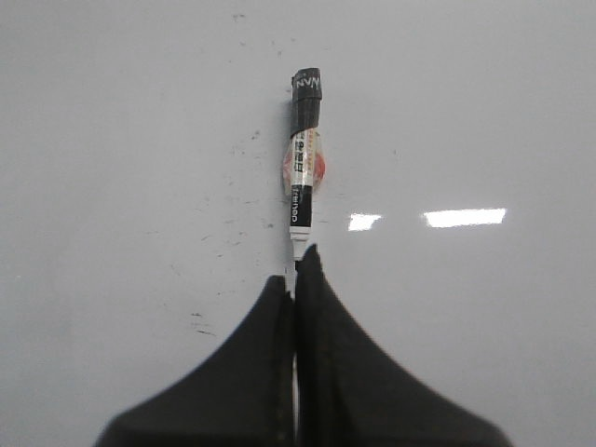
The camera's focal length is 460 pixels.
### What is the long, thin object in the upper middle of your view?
It looks like a marker pen with a mostly black body and printed lettering.

### what is distance of the whiteboard located at (112,140) to the camera
[inches] Tell me briefly.
Depth: 14 inches.

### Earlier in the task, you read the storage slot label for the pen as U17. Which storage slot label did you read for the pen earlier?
U17

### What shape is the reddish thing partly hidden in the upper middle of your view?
It looks round.

### Checking: how far is the black marker located at (304,158) from my camera right now? [inches] Tell me briefly.
12 inches.

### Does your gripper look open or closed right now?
It looks closed.

